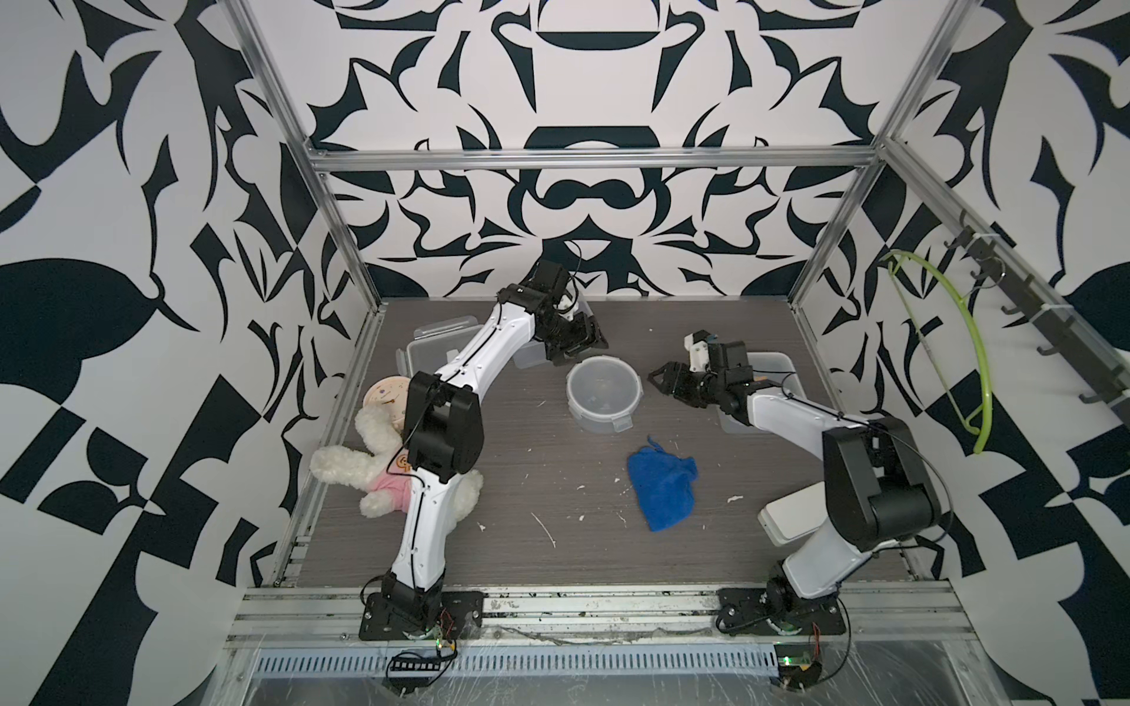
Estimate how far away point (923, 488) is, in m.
0.48
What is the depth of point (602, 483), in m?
0.91
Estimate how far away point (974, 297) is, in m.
0.74
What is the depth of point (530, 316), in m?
0.68
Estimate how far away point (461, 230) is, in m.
1.10
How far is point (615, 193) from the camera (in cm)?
103.1
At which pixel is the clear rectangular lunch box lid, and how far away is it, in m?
(428, 341), 1.130 m
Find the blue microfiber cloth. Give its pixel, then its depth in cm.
(664, 480), 85.9 cm
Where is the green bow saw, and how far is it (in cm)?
(984, 439), 68.0 cm
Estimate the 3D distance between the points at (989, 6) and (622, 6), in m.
0.59
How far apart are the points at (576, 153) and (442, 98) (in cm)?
28.3
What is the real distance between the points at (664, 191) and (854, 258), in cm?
46.7
